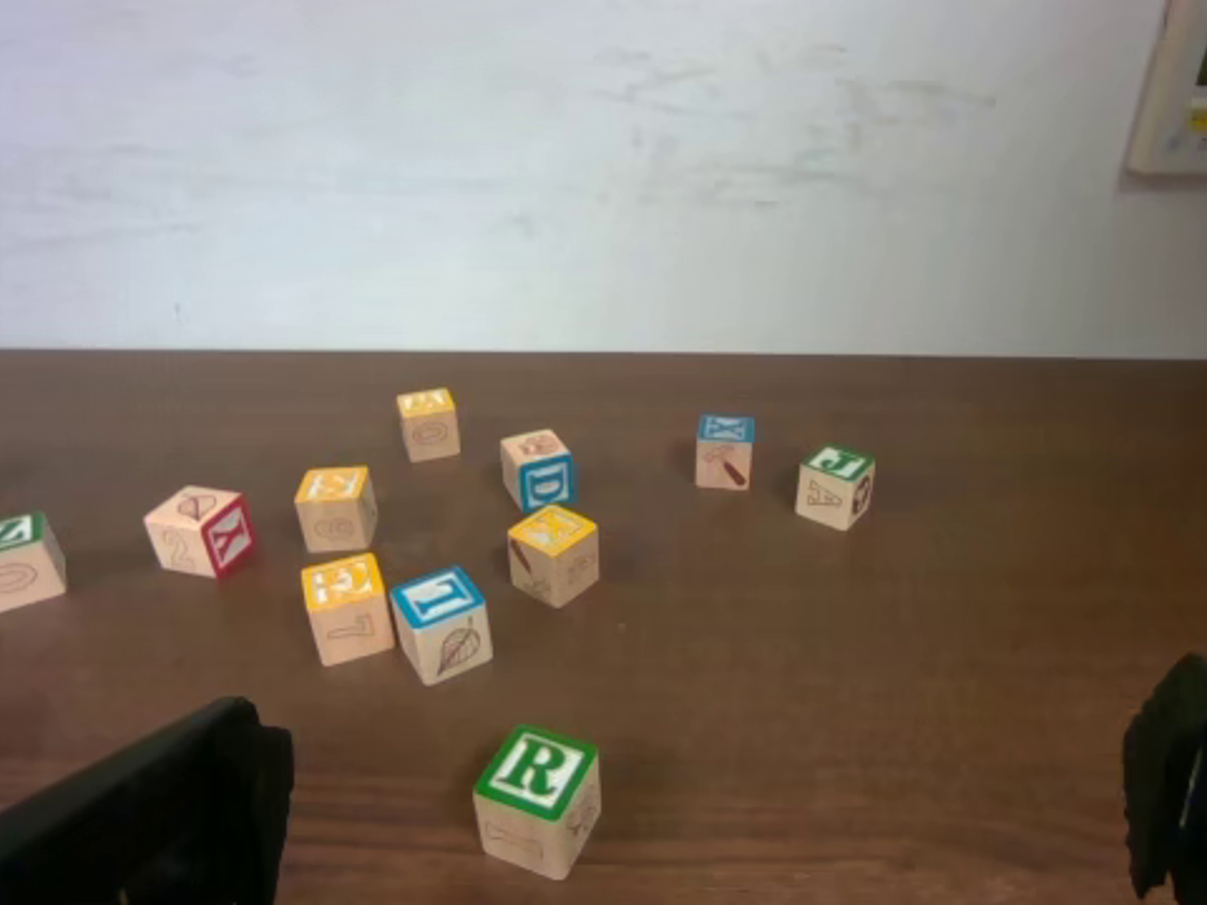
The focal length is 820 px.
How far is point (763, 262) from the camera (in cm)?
59.3
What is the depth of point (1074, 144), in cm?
55.3
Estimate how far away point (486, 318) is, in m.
0.61
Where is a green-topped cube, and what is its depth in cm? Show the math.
Position in the image: (536, 795)
Edges: (480, 777), (595, 821)
Apparent size = √((595 − 480)² + (821 − 777)²) = 123 px
Physical size ≈ 4.0 cm
Distance = focal length × physical size ÷ apparent size = 820 × 4.0 ÷ 123 = 26.7 cm
